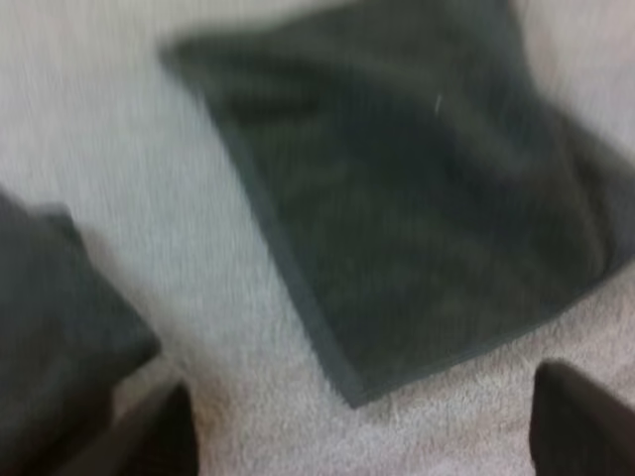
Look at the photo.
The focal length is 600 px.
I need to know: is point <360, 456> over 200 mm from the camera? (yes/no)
Yes.
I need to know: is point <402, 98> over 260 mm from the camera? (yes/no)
Yes.
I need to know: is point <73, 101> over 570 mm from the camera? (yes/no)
No.
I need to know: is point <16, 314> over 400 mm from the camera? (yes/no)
No.
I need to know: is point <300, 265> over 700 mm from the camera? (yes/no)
No.
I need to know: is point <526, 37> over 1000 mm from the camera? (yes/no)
No.
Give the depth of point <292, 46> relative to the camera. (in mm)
414 mm.
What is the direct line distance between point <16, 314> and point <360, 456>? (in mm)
185 mm.
